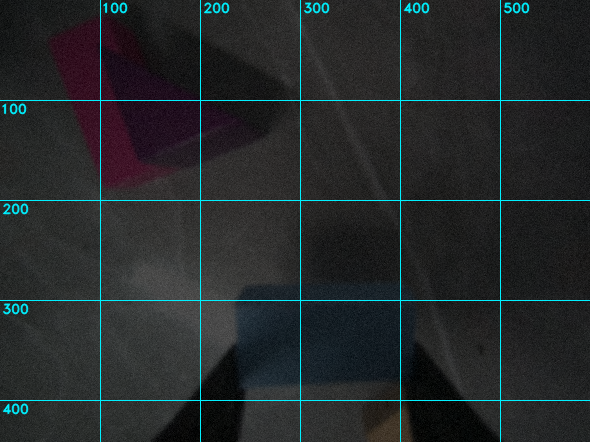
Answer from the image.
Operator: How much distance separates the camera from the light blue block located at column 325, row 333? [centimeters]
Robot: approximately 8.1 centimeters
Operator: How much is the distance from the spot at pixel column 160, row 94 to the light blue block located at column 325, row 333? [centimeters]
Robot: approximately 9.9 centimeters
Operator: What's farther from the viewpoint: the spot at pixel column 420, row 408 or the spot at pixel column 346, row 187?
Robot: the spot at pixel column 346, row 187
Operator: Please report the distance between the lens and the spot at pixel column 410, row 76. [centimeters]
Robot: approximately 11.1 centimeters
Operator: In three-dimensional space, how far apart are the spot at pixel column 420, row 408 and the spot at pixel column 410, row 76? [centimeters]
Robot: approximately 12.5 centimeters
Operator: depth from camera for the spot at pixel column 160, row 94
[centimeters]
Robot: approximately 9.5 centimeters
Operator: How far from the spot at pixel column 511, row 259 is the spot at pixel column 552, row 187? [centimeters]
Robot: approximately 3.6 centimeters
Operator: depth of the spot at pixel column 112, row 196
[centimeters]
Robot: approximately 13.0 centimeters
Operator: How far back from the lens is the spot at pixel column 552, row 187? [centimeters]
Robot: approximately 11.0 centimeters
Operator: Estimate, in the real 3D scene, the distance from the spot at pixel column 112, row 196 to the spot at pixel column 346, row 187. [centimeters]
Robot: approximately 11.7 centimeters
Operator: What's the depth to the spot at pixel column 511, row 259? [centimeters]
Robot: approximately 11.5 centimeters
